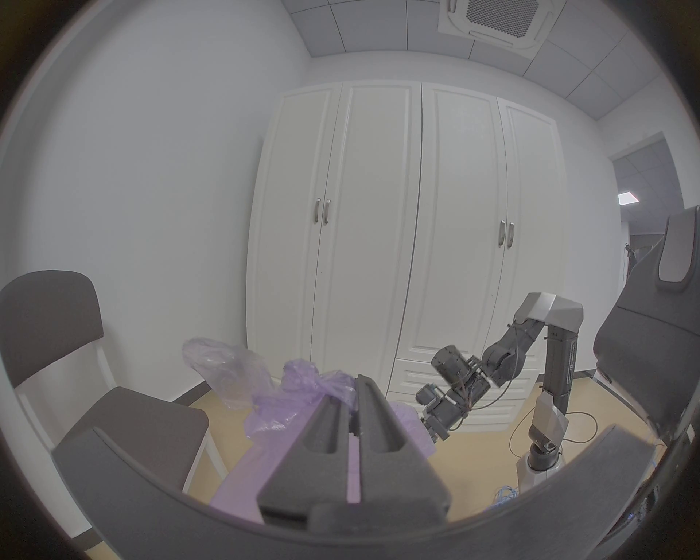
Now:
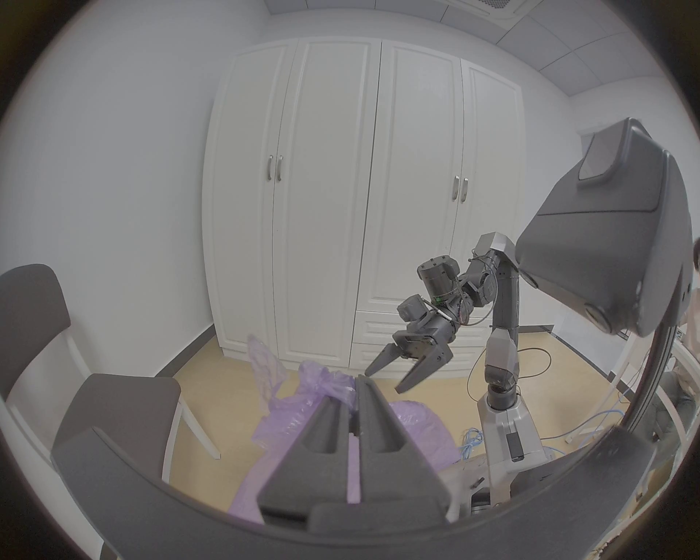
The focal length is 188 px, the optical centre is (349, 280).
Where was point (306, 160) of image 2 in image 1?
[353, 204]
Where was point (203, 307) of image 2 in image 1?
[238, 336]
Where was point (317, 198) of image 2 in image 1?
[363, 243]
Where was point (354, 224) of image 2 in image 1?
[399, 271]
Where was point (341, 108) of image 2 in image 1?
[386, 154]
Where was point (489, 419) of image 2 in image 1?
[527, 480]
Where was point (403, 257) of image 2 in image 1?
[448, 306]
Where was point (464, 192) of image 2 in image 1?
[510, 237]
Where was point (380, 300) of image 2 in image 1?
[421, 349]
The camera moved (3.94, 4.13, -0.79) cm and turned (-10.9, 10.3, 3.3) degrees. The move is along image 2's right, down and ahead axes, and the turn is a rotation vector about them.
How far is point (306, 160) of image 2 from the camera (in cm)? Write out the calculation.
In image 1: (353, 204)
Lens distortion: too large to triangulate
Estimated depth ≈ 68.1 cm
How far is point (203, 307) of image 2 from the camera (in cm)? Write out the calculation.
In image 1: (238, 336)
Lens distortion: too large to triangulate
Estimated depth ≈ 107.9 cm
